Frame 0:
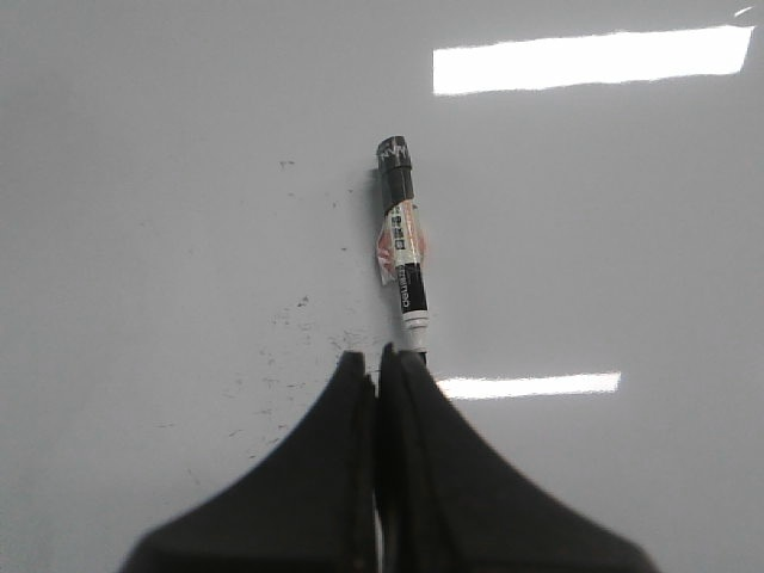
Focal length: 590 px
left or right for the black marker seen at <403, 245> Right
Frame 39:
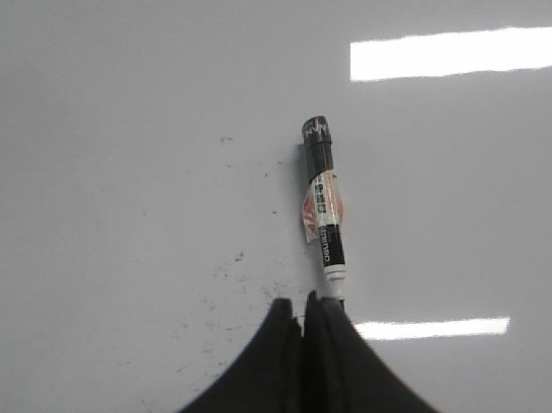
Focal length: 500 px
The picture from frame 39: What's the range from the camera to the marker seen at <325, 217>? 33.6 cm
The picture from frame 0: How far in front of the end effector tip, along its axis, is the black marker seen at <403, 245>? 22.2 cm
